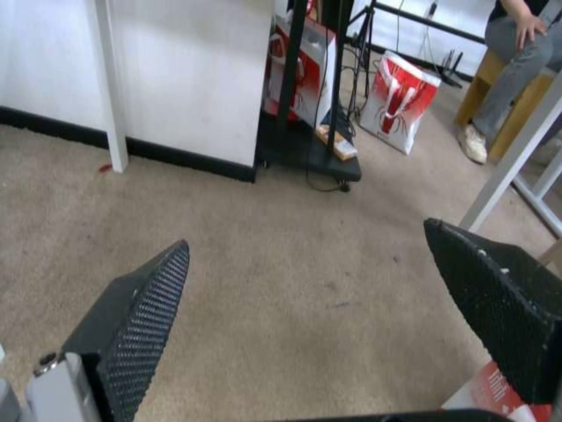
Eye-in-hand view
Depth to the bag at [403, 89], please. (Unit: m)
1.374 metres
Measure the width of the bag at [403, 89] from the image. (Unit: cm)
26.8 centimetres
